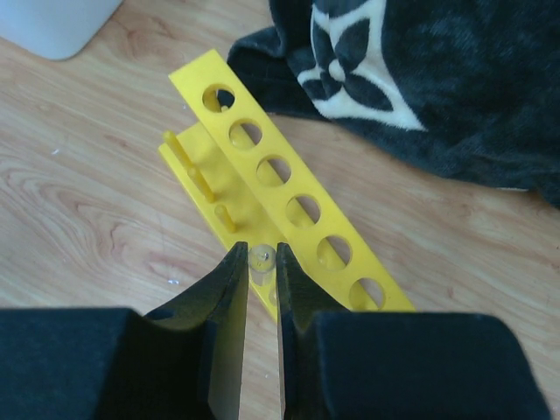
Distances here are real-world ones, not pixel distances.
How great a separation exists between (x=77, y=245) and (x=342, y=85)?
0.264 metres

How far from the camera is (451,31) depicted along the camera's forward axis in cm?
17.8

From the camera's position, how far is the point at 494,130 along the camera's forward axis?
8.00 inches

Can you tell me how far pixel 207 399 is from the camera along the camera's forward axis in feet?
0.215

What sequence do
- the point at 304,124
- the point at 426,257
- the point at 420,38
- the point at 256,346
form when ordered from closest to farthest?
the point at 420,38, the point at 256,346, the point at 426,257, the point at 304,124

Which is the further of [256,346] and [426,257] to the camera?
[426,257]

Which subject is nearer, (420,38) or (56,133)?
(420,38)

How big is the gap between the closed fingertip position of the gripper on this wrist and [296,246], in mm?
61

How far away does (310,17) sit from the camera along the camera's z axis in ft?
0.981

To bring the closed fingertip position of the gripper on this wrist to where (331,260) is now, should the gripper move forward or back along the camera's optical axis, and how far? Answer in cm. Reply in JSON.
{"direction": "forward", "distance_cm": 13.3}

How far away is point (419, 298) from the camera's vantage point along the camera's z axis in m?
0.291

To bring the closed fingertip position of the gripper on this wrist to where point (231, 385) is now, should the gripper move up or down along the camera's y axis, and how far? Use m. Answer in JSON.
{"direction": "down", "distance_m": 0.027}

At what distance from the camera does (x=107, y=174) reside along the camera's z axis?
309 mm

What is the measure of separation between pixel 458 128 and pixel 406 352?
0.779 ft

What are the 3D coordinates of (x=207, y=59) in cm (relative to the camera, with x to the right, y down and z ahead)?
(-4.8, -10.3, 23.5)

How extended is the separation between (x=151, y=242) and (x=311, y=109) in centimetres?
18.5

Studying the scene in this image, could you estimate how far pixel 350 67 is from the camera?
253 millimetres

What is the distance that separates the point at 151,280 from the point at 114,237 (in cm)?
5.1

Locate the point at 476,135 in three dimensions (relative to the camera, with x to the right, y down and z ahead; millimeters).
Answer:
(129, -47, 218)

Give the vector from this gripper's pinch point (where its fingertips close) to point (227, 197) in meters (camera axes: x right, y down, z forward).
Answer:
(-0.037, -0.028, 0.142)

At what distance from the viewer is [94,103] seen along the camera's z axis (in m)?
0.325

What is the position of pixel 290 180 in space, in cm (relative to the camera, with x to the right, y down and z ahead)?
(0.9, -1.7, 21.7)

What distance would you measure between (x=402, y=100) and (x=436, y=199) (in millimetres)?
111

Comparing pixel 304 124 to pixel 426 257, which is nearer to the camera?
pixel 426 257

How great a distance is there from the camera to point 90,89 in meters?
0.328

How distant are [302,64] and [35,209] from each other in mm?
272

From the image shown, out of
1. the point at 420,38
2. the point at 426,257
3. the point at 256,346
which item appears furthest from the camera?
the point at 426,257
